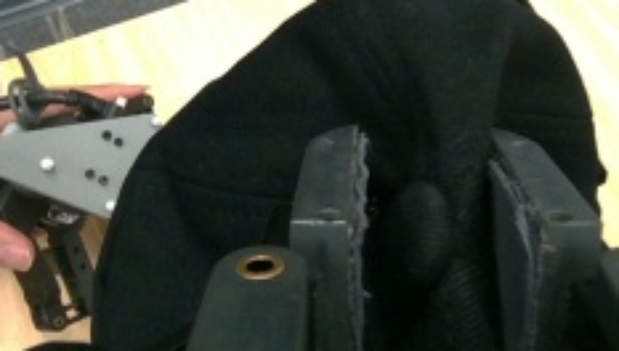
From the camera, how far is the spot at pixel (30, 33)? -> 1.234m
From the viewpoint of this shot, is the spot at pixel (575, 19) under 1m away? -> Yes
Is the spot at pixel (208, 22) less than 1.2m from the camera? -> Yes
